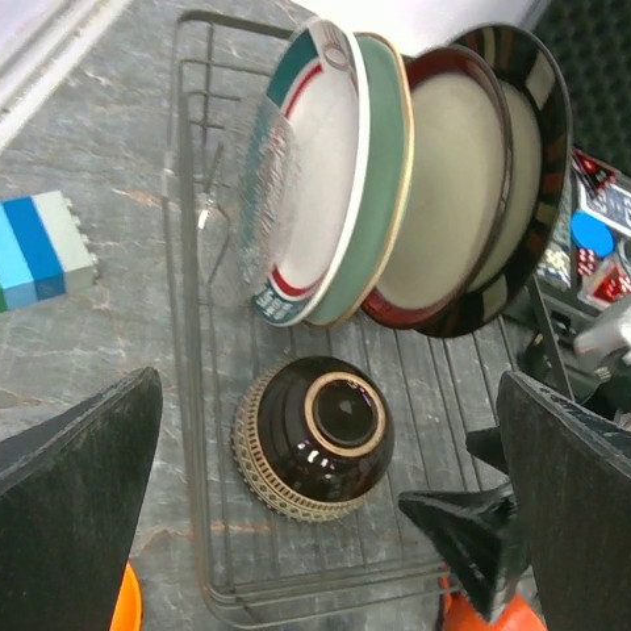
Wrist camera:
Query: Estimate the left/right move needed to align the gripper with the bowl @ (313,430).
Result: left: 0.013 metres
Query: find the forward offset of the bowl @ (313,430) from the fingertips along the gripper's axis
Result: 0.080 metres
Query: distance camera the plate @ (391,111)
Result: 0.312 metres
